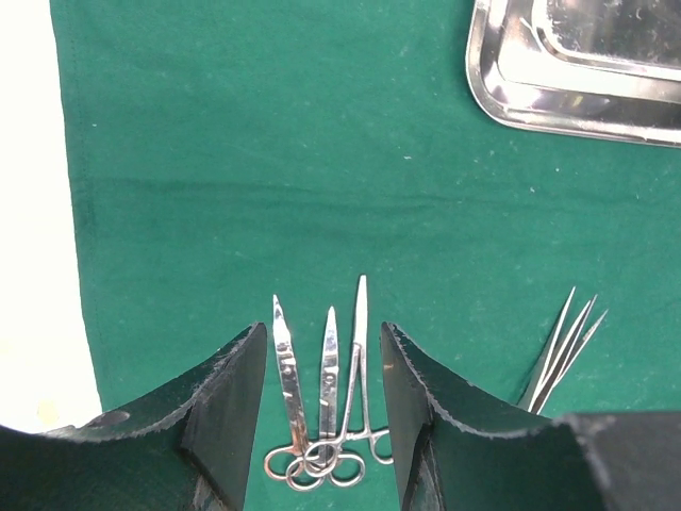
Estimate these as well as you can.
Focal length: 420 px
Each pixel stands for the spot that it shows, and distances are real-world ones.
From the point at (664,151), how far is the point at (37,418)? 40.3 centimeters
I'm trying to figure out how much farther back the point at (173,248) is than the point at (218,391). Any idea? 13.5 centimeters
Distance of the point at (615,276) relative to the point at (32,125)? 33.5 centimeters
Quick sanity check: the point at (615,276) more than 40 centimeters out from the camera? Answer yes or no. no
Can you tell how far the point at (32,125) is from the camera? 19.4 centimeters
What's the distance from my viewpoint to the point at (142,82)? 19.4 centimeters
